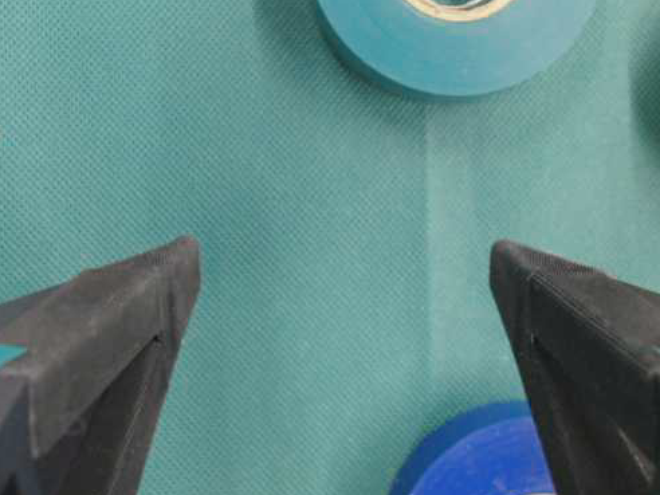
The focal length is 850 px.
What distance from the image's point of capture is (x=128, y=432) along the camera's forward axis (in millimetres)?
129

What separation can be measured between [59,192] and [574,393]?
0.137 m

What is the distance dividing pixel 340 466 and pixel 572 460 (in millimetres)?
104

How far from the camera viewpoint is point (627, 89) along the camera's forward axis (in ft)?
0.742

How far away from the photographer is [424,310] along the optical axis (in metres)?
0.223

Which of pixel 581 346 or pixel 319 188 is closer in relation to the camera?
pixel 581 346

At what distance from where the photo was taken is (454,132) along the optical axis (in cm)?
22.3

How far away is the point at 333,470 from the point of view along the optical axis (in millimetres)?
222

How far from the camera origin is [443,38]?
0.205 metres

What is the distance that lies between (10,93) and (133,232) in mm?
46

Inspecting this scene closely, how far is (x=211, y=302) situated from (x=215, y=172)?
3.3 centimetres

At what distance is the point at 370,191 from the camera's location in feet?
0.725

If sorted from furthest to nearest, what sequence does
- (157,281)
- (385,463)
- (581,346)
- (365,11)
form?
1. (385,463)
2. (365,11)
3. (157,281)
4. (581,346)

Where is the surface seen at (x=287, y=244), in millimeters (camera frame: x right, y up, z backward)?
(-11, 1, -220)

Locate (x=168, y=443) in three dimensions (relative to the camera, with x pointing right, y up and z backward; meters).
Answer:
(-0.041, -0.050, -0.218)

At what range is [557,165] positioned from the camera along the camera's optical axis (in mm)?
225

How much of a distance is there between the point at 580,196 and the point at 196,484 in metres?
0.125

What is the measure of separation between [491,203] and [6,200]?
12.4cm

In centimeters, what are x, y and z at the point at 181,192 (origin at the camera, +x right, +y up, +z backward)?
(-3.8, 1.4, -21.7)

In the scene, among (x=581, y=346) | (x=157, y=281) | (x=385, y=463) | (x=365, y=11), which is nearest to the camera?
(x=581, y=346)

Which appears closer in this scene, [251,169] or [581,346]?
[581,346]

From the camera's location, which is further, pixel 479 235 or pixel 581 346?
pixel 479 235

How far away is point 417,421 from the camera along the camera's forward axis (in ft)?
0.734
